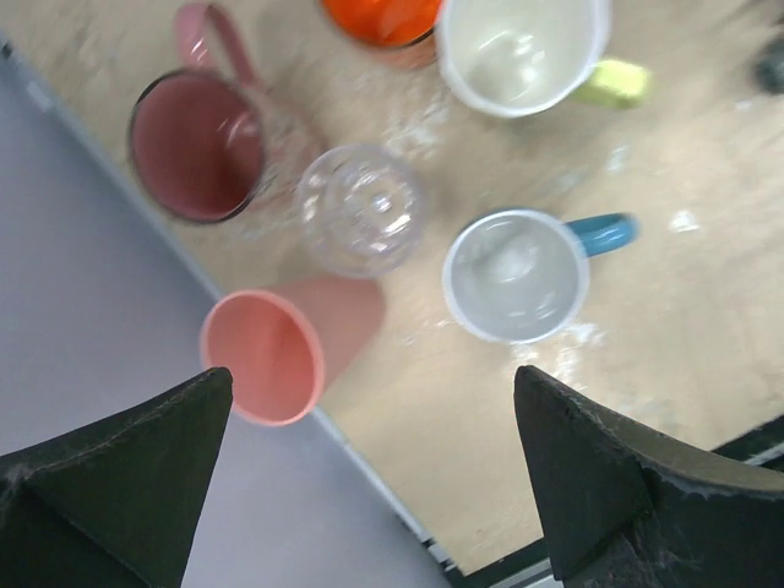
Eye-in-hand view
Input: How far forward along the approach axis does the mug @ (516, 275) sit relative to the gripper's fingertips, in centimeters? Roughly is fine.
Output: About 18 cm along the axis.
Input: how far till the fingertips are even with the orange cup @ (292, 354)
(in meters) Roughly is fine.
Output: 0.11 m more.
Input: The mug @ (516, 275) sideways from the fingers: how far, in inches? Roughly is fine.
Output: About 4 in to the right.
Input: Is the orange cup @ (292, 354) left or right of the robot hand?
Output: Left.
